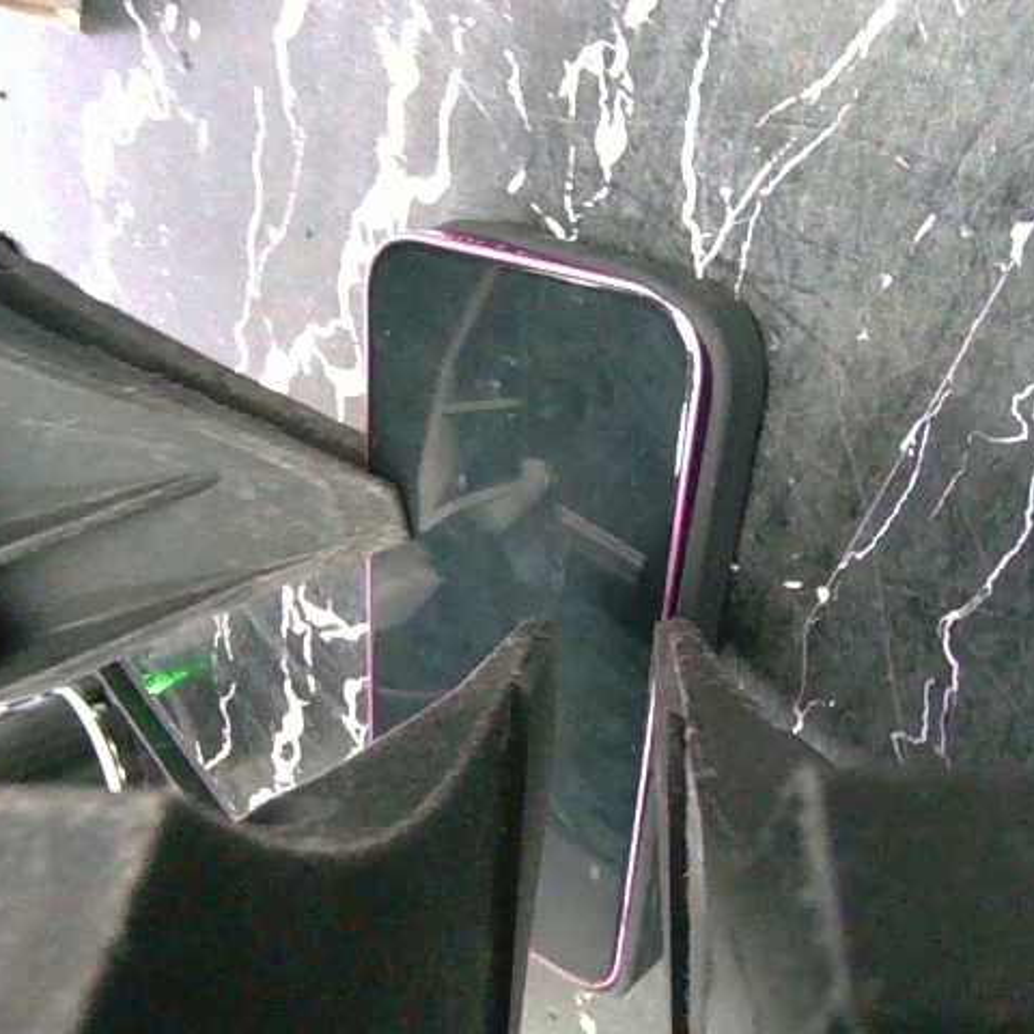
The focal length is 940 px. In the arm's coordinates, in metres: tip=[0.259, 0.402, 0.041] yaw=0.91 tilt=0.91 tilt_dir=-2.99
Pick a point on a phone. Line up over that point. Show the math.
Phone: at (563, 360)
Spot straight below the gripper: (640, 619)
Error right in the image ≈ -0.015 m
Error up in the image ≈ 0.042 m
Image right, in the arm's axes = (cos(yaw), sin(yaw)) = (cos(0.91), sin(0.91)) = (0.614, 0.790)
Image up, in the arm's axes = (-sin(yaw), cos(yaw)) = (-0.790, 0.614)
Move = error right × image right + error up × image up = -0.015 × (0.614, 0.790) + 0.042 × (-0.790, 0.614) = (-0.042, 0.014) m
Target = tip + move = (0.259, 0.402) + (-0.042, 0.014) = (0.217, 0.416) m
Length of the move = √((-0.042)² + 0.014²) = 0.044 m
Lined up already (within 0.02 m)? 0.044 ≥ 0.02, so no
